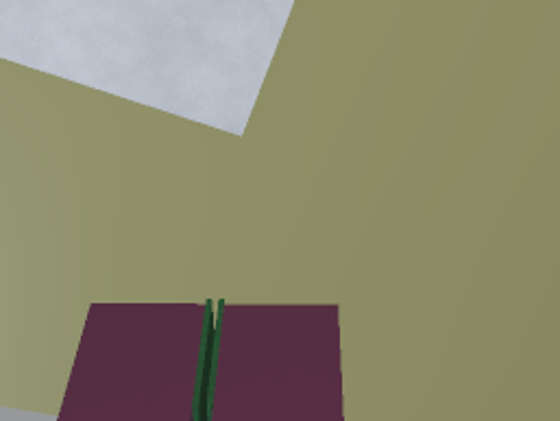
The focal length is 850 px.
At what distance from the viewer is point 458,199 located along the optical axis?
0.45 m

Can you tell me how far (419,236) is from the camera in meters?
0.47

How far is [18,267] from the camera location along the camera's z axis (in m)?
0.49

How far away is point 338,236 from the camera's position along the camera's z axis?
1.541 feet

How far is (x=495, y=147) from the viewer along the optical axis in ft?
1.42

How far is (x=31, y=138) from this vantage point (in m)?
0.44

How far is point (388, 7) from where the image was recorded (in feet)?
1.29
